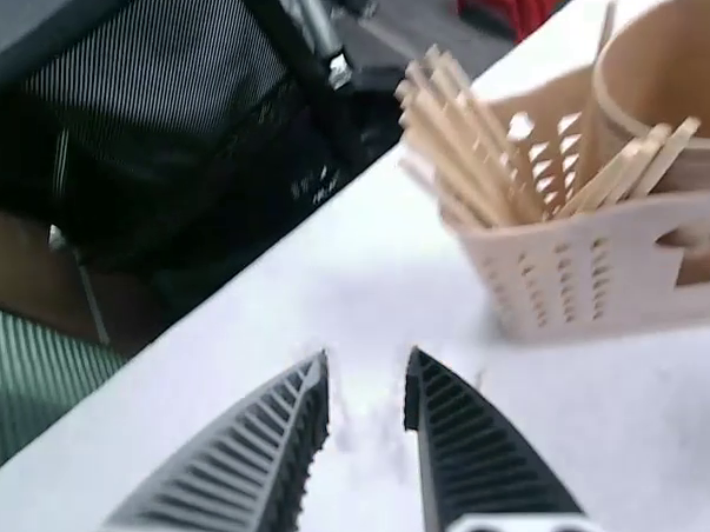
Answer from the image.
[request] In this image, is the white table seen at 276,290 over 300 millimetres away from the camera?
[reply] Yep
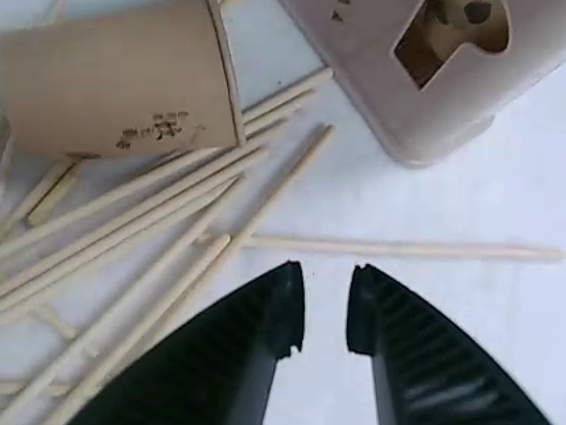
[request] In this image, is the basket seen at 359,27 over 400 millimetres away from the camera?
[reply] Nope
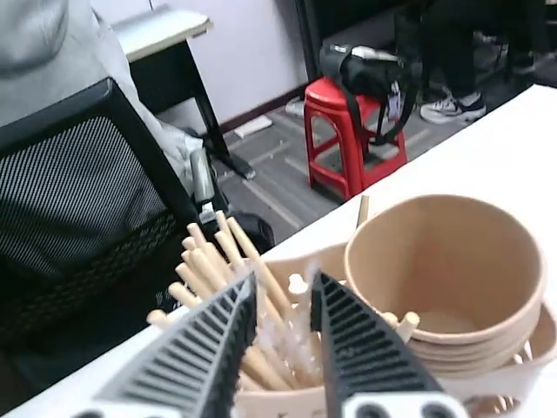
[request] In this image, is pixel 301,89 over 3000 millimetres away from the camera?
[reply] Nope
